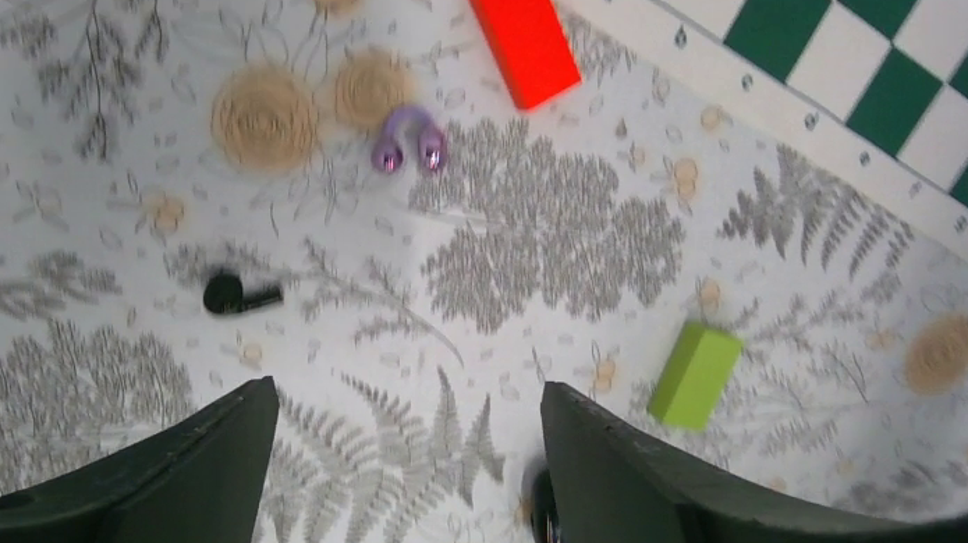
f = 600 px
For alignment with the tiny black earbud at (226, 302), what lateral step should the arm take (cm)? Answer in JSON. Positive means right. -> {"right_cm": -7.1}
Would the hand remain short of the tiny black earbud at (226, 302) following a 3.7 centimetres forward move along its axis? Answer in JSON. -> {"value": true}
